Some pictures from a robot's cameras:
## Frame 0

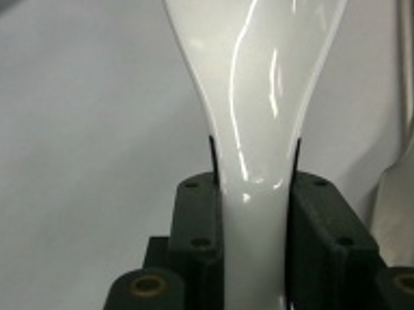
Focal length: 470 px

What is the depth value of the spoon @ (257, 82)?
0.084 m.

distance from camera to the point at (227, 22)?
0.084 m.

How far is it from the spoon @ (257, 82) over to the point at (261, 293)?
0.039 m.

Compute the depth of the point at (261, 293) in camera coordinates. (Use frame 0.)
0.086 m.

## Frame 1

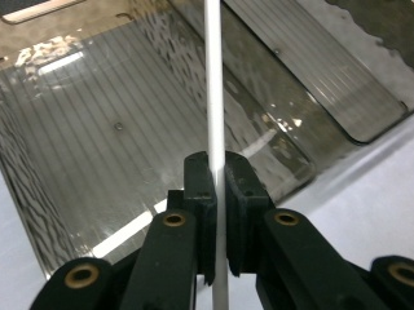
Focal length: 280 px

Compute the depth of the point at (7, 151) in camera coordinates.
0.164 m.

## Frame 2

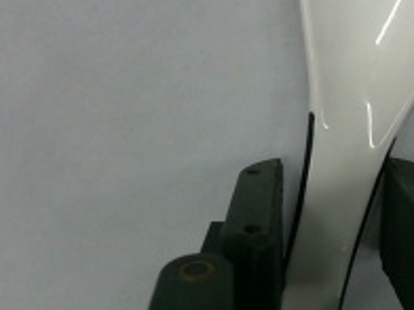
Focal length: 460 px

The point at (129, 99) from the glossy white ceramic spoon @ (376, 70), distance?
0.057 m.

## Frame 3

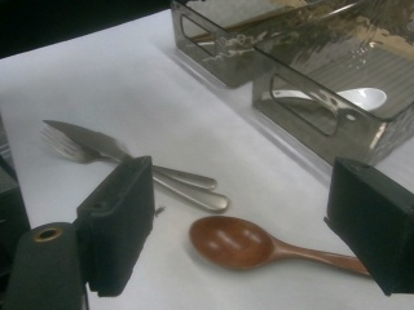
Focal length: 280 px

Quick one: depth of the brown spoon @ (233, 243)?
0.209 m.

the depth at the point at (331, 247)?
0.221 m.

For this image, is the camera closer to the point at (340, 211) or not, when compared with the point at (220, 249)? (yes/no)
Yes.

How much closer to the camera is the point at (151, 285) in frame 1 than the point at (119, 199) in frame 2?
0.065 m.

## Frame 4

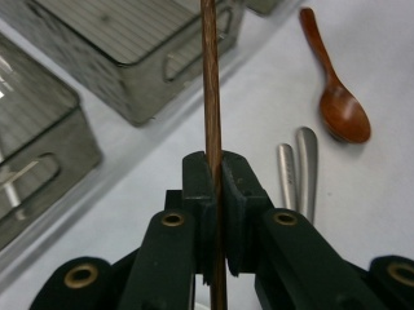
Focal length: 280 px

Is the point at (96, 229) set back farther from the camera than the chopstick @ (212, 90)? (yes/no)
Yes.

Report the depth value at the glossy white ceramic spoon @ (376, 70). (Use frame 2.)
0.088 m.

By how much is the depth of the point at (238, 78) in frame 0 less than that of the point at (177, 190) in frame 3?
0.180 m.

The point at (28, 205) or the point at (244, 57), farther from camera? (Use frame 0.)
The point at (28, 205).

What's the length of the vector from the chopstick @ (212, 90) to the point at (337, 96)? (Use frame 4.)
0.189 m.

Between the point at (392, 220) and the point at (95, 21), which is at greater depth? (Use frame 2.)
The point at (95, 21).

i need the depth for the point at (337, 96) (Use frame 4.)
0.259 m.

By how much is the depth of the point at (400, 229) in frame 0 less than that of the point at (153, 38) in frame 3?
0.306 m.

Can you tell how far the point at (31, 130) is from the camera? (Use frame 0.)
0.161 m.

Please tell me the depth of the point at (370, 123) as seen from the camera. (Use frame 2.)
0.088 m.

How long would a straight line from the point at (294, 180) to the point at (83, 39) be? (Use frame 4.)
0.191 m.

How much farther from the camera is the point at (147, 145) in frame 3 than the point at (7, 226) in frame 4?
0.138 m.

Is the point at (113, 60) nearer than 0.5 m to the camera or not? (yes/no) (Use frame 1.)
Yes.

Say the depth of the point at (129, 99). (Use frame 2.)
0.112 m.

